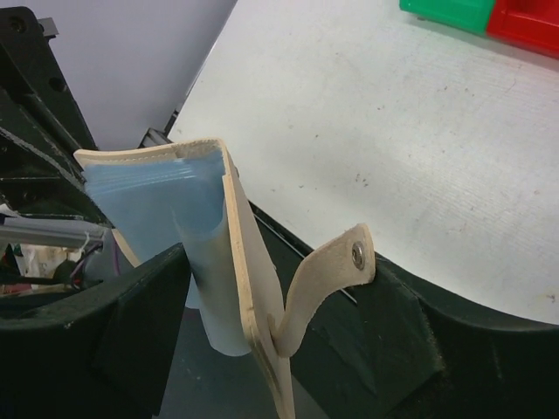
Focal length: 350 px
Under 20 cm from the camera, point [433, 196]?
(A) Yes
(B) No
Answer: (B)
How much extra depth does point [106, 235] have over point [411, 14]?
(A) 58.5 cm
(B) 31.7 cm
Answer: (B)
Please verify whether the lens is less than 80 cm from point [505, 120].
(A) No
(B) Yes
Answer: (B)
Point [462, 157] is less than 30 cm from camera, true?
(A) No
(B) Yes
Answer: (A)
